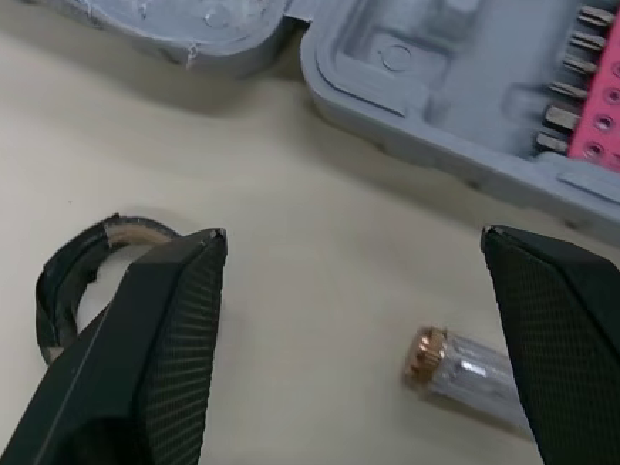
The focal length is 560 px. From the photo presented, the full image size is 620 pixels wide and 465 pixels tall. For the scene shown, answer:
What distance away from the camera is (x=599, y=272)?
0.244 ft

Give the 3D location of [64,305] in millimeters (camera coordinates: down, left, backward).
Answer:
(17, 59, -136)

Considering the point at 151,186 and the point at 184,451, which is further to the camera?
the point at 151,186

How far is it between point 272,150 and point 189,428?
0.301 feet

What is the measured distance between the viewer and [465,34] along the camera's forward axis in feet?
0.478

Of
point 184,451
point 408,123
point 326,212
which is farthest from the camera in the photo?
point 326,212

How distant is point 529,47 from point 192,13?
9.3cm

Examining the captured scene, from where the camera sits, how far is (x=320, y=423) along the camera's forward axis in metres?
0.133

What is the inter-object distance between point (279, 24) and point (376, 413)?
97 millimetres

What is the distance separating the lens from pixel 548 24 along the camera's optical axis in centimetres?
14.8

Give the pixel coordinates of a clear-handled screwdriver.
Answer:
[471, 370]

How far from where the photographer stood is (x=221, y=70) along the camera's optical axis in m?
0.148

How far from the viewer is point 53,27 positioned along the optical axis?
0.167m

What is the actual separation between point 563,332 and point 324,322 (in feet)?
0.240

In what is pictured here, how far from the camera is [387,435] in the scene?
0.130 metres

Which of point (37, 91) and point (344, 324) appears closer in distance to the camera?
point (344, 324)

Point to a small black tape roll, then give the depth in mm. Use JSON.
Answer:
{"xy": [73, 275], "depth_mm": 137}

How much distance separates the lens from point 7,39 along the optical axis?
16.8 cm

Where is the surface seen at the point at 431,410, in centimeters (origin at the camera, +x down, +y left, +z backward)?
(4.1, -2.8, -13.1)
